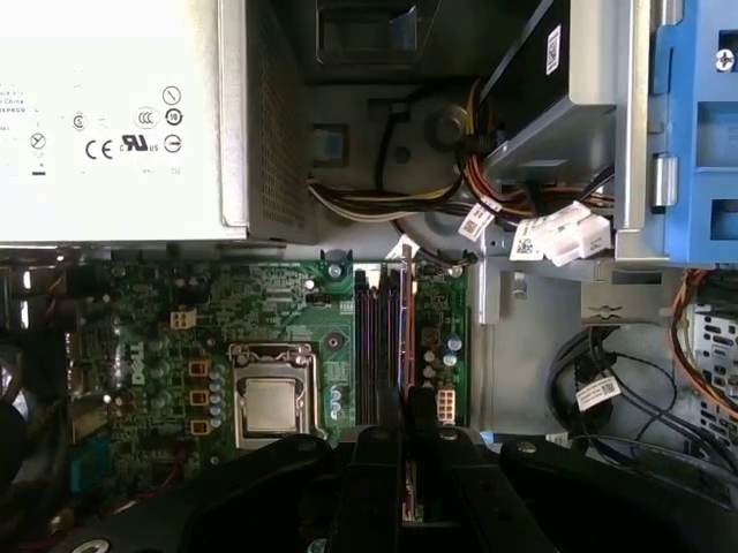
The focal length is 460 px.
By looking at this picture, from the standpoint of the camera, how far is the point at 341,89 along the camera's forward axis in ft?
0.911

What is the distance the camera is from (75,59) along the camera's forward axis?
129mm

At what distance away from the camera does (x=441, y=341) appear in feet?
0.901

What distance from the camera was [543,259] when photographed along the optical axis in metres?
0.169

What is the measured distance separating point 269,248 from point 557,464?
218 millimetres

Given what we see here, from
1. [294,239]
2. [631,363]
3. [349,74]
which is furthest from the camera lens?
[631,363]

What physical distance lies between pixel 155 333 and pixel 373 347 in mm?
134

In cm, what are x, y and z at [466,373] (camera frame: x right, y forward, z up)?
(6.1, 28.7, -5.8)

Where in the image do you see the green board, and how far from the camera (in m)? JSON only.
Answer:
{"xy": [288, 300], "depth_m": 0.277}

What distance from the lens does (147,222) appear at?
13.2cm

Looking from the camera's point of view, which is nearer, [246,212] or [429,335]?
[246,212]

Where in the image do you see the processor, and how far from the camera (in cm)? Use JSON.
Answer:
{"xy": [275, 404], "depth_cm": 27.6}

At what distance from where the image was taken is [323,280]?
276 mm

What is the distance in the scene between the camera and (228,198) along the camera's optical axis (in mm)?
131

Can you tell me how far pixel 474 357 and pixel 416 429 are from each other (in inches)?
6.65

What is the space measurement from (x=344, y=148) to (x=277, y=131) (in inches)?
4.35

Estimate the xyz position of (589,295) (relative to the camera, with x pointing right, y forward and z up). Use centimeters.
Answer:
(11.2, 23.2, -0.7)

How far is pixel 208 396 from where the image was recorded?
0.278m

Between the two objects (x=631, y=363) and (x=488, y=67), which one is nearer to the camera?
(x=488, y=67)
